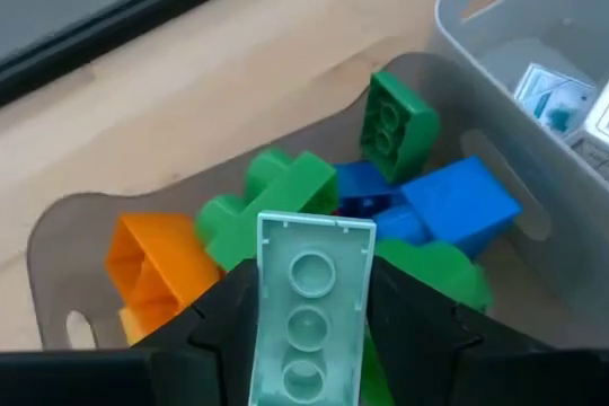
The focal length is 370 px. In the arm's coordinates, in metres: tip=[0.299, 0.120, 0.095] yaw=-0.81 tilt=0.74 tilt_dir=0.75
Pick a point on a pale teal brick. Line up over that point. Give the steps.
Pale teal brick: pixel (311, 305)
Going straight down, the gripper lands at: (307, 271)
Gap right in the image: about 0.000 m
Gap up in the image: about -0.010 m
Image right, in the arm's axes = (cos(yaw), sin(yaw)) = (cos(-0.81), sin(-0.81)) = (0.689, -0.724)
Image up, in the arm's axes = (-sin(yaw), cos(yaw)) = (0.724, 0.689)
Move = gap right * image right + gap up * image up = 0.000 * (0.689, -0.724) + (-0.010) * (0.724, 0.689) = (-0.007, -0.007) m
New position = tip + move = (0.299, 0.120) + (-0.007, -0.007) = (0.292, 0.113) m
Distance to move = sqrt((-0.007)^2 + (-0.007)^2) = 0.010 m
Already lined up (within 0.02 m)? 0.010 < 0.02, so yes
